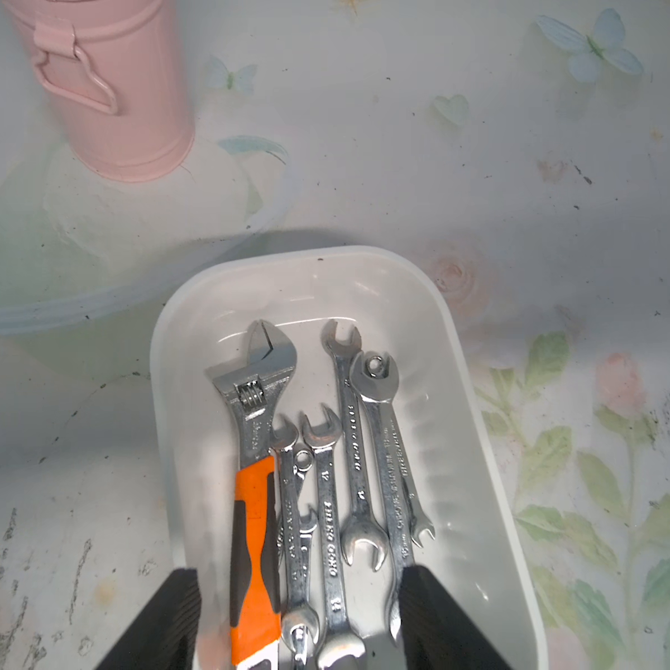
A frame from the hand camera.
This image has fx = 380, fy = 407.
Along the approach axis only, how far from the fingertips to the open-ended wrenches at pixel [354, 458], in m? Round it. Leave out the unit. 0.13
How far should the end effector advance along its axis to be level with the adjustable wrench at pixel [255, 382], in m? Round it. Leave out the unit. 0.15
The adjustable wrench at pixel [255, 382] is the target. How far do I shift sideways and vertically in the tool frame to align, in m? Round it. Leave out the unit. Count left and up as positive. 0.03, -0.04
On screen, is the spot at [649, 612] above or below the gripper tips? below
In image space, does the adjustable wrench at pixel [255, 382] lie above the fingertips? yes
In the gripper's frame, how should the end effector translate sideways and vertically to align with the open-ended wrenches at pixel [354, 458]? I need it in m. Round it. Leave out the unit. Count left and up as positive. -0.04, -0.08
